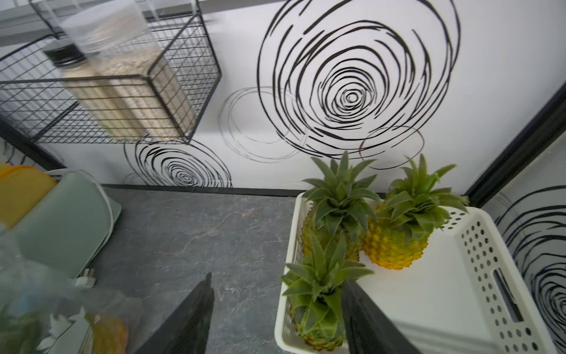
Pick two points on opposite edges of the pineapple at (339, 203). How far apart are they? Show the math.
Physical size ≈ 11.2 cm
Edges: (336, 239), (345, 152)
Apparent size = √((345 − 336)² + (239 − 152)²) = 87 px
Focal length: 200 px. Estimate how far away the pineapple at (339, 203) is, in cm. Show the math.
Depth = focal length × physical size / apparent size = 200 × 11.2 / 87 = 25.7 cm
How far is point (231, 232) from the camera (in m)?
0.490
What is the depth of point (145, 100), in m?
0.208
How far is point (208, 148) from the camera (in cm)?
51.2
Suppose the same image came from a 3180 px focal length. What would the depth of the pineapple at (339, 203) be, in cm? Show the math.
Depth = focal length × physical size / apparent size = 3180 × 11.2 / 87 = 409.4 cm
